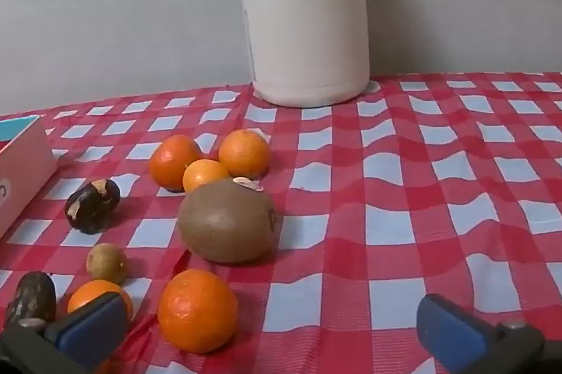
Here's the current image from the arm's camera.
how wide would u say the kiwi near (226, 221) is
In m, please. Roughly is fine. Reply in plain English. I'd estimate 0.06 metres.
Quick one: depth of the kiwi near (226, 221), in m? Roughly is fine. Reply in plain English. 0.24 metres, roughly.
